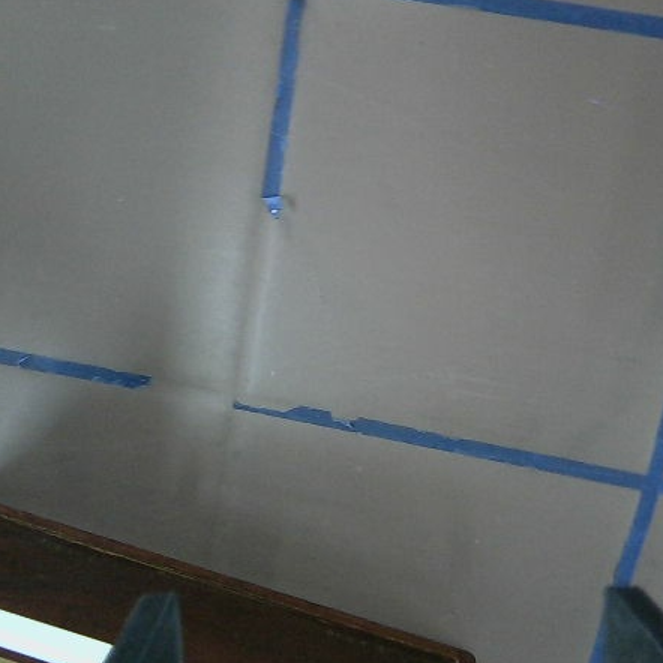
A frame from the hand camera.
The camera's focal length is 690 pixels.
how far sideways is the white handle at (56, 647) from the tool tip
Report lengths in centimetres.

12.6 cm left.

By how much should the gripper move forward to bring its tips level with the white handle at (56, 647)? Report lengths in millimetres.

116 mm.

